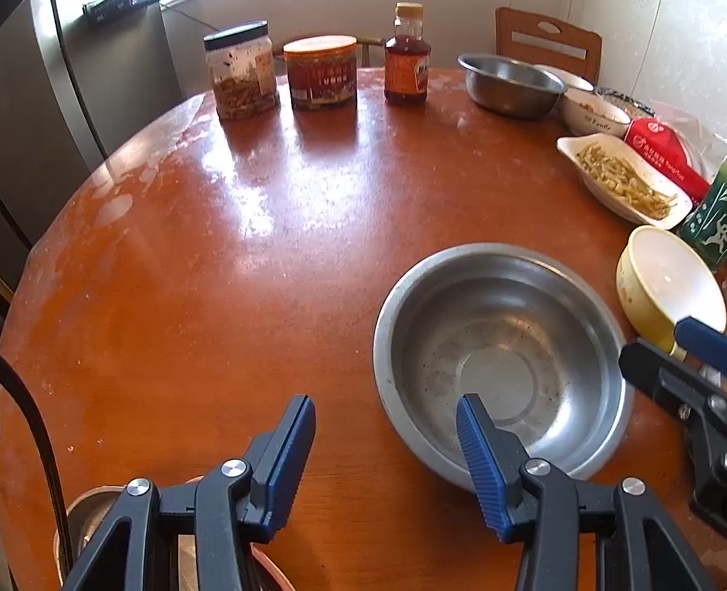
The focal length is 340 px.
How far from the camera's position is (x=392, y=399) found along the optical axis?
0.478 feet

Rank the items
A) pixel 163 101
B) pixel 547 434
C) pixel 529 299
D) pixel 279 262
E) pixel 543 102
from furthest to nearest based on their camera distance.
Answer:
1. pixel 163 101
2. pixel 543 102
3. pixel 279 262
4. pixel 529 299
5. pixel 547 434

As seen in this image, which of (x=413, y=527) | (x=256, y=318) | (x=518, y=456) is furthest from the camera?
(x=256, y=318)

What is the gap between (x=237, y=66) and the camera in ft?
1.189

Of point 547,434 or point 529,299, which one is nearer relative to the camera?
point 547,434

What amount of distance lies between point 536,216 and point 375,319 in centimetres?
18.5

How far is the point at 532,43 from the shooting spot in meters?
0.804

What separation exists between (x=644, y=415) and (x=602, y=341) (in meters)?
0.077

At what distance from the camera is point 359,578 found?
0.426 ft

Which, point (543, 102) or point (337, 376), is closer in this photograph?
point (337, 376)

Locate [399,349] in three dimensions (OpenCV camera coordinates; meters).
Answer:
(0.018, 0.027, 0.171)

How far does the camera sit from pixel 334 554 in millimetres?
138

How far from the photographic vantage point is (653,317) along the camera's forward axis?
169mm

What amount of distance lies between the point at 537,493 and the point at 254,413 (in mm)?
165

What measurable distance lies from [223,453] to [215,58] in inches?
18.52

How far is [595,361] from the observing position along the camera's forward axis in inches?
6.51

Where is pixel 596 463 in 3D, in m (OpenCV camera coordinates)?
(0.109, 0.079, 0.117)

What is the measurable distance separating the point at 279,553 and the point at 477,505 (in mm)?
111

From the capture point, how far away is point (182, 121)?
1.511 feet

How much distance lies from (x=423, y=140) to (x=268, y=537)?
1.273ft

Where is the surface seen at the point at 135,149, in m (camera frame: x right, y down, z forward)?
(-0.377, -0.242, 0.423)

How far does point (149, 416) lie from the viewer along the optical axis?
0.184 meters

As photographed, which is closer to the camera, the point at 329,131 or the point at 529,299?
the point at 529,299
